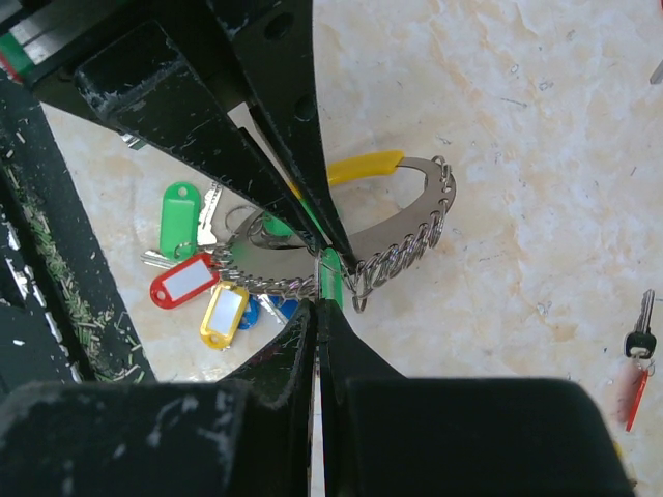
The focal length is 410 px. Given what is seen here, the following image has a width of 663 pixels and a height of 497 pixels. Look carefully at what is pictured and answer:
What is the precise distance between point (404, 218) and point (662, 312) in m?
0.256

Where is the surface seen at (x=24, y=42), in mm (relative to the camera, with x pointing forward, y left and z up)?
(76, 58, 40)

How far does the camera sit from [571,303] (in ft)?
0.961

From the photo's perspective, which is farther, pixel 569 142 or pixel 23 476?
pixel 569 142

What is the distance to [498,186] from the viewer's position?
0.909 ft

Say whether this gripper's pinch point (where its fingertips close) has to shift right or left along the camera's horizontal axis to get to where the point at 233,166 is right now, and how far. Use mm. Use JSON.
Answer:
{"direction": "left", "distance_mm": 26}

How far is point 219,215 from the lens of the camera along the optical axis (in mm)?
255

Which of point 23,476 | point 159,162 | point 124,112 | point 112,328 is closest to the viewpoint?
point 23,476

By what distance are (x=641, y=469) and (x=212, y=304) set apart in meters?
0.350

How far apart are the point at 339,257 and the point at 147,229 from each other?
0.142m

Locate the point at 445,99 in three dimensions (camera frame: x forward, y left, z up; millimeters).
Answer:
(267, -76, 100)

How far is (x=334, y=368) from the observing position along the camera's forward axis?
3.28 inches

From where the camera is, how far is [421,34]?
0.260 m

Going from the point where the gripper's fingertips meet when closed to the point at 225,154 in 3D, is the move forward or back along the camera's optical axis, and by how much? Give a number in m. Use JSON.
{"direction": "back", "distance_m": 0.032}

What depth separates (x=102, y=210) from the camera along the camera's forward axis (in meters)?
0.246

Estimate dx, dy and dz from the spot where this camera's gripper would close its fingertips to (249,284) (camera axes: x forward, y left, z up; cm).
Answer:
(5.0, 3.7, 0.4)

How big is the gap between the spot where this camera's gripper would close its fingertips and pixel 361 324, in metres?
0.130

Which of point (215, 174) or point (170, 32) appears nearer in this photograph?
point (170, 32)

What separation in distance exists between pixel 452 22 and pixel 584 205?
0.515 ft

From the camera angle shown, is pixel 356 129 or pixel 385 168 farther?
pixel 356 129

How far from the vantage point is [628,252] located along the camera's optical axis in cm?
29.5

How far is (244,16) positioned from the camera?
8.2 centimetres

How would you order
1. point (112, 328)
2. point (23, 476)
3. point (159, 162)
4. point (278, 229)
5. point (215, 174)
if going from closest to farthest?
point (23, 476)
point (215, 174)
point (278, 229)
point (159, 162)
point (112, 328)

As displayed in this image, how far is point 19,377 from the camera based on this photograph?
0.810ft

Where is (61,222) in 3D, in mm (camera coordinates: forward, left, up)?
(259, 174, 19)
